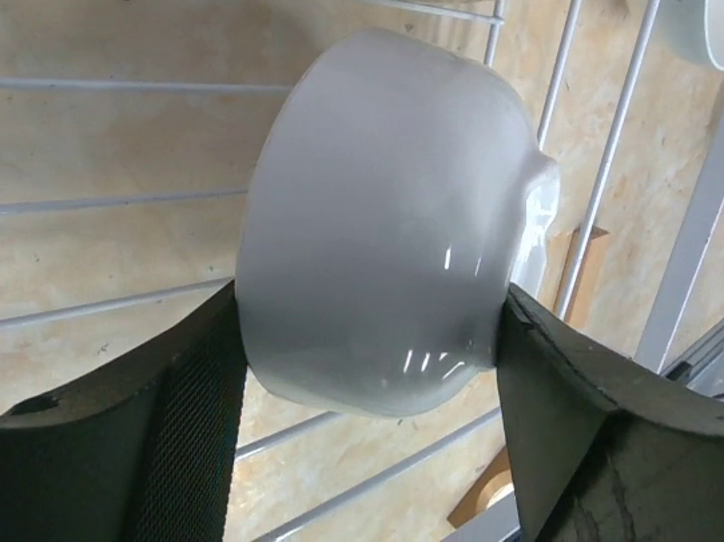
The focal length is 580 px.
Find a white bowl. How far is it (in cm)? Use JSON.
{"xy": [405, 184], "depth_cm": 11.8}
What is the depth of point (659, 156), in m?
0.436
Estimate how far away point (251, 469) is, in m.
0.266
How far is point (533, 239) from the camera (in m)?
0.140
